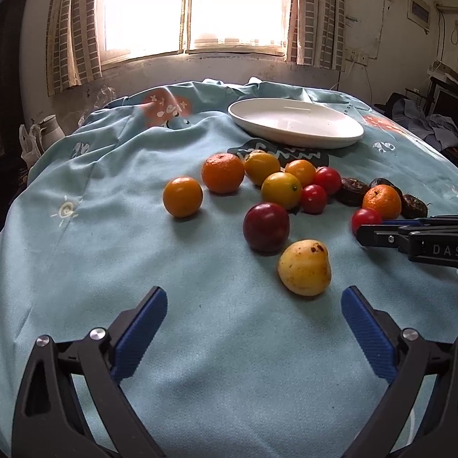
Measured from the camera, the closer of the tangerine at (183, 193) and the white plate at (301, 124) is the tangerine.
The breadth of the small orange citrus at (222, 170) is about 4.5cm.
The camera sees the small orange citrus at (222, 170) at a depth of 21.7cm.
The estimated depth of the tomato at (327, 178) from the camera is 22.1cm.
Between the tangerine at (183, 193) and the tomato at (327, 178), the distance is 14.3cm.
